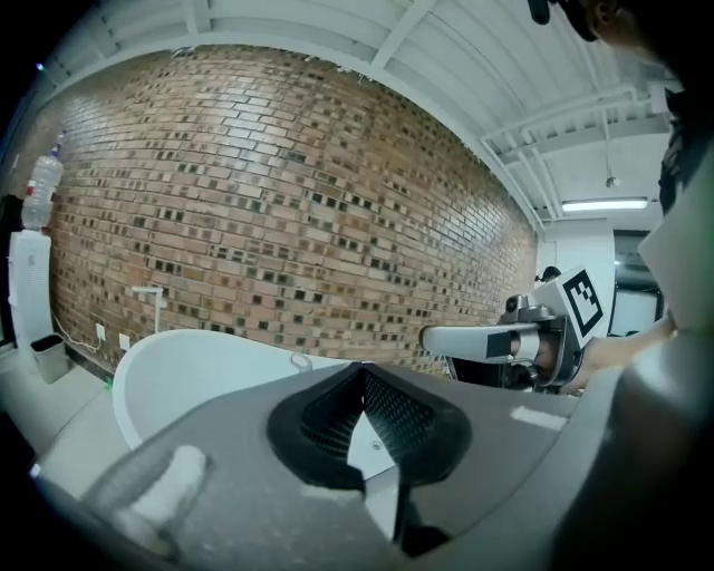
[request] Please determine how far apart the spot at 293,129 and the spot at 464,319 are.
[a] 13 feet
[b] 3 feet
[c] 6 feet
[d] 1 foot
[reply] [c] 6 feet
[request] Distance of the spot at 493,218 relative to the spot at 469,297?
[a] 3 feet
[b] 6 feet
[c] 27 feet
[d] 13 feet
[reply] [a] 3 feet
[request] If I'm looking through this camera, how far away is the spot at 513,277?
[a] 3 feet
[b] 11 feet
[c] 1 foot
[d] 6 feet
[reply] [d] 6 feet
[request] distance the spot at 227,375 and the spot at 513,277
[a] 9 feet
[b] 15 feet
[reply] [a] 9 feet
